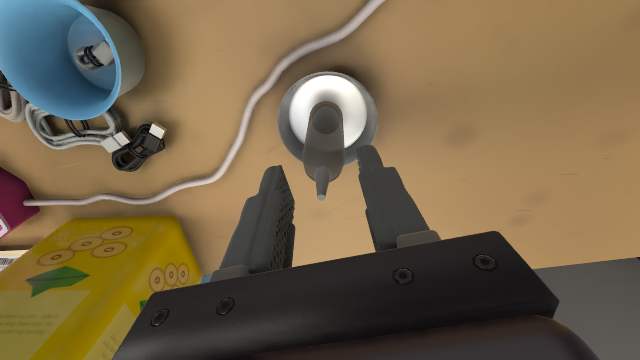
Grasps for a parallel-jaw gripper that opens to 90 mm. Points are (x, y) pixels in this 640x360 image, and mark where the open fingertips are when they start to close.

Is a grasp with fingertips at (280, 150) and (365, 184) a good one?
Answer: Yes

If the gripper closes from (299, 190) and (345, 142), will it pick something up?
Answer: Yes

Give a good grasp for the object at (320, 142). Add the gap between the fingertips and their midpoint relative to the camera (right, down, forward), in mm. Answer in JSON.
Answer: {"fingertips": [[280, 173], [367, 161]], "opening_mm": 55, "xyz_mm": [2, -8, 159]}

